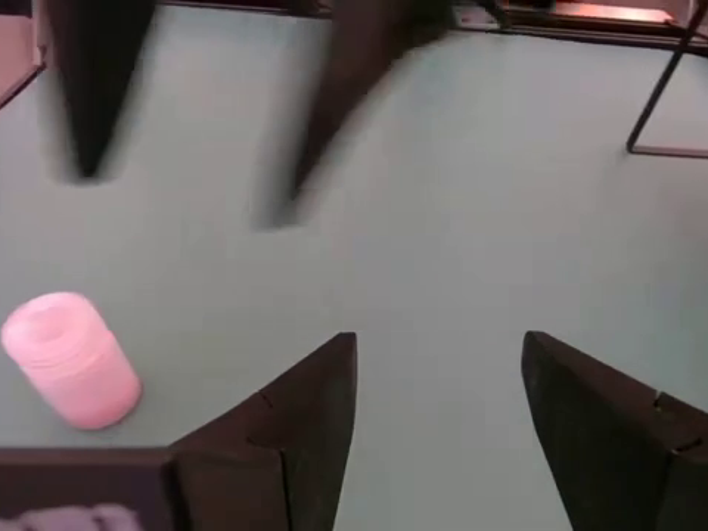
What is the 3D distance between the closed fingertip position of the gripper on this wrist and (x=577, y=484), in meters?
0.04

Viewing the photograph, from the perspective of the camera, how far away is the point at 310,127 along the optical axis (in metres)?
0.12

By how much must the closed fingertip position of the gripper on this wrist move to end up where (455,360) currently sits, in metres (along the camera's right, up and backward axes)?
(0.035, -0.032, -0.144)

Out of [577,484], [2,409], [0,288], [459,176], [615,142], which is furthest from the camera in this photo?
[615,142]

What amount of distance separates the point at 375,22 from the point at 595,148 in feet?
1.15

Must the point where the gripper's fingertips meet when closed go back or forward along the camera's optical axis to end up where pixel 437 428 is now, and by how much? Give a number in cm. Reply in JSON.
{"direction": "forward", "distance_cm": 11.9}

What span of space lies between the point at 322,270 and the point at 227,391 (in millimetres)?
91

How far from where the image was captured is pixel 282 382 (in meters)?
0.08

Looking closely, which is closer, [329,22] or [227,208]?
[329,22]

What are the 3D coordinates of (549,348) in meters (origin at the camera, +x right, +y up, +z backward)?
(0.038, -0.016, -0.091)

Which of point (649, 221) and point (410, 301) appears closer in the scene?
point (410, 301)

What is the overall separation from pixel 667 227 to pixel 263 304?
0.958ft

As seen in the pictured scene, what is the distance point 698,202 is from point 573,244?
0.13 m

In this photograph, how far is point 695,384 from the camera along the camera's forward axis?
0.24 m

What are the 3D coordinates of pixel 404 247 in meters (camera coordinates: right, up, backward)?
(0.034, 0.012, -0.309)

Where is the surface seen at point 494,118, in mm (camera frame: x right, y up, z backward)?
(128, 132, -421)

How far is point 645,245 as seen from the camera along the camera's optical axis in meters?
0.32

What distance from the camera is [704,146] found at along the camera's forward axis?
41.1cm

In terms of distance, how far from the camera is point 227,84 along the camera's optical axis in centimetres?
43.8

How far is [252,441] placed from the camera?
0.06m

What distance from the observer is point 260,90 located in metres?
0.43

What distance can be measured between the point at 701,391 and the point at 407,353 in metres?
0.16

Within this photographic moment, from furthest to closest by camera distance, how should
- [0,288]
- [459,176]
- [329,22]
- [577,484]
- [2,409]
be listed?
1. [459,176]
2. [0,288]
3. [2,409]
4. [329,22]
5. [577,484]

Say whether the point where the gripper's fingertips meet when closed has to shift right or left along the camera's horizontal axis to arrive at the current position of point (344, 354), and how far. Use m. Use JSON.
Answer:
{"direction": "left", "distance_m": 0.021}

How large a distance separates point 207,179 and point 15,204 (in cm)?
11.8

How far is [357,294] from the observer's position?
11.05 inches
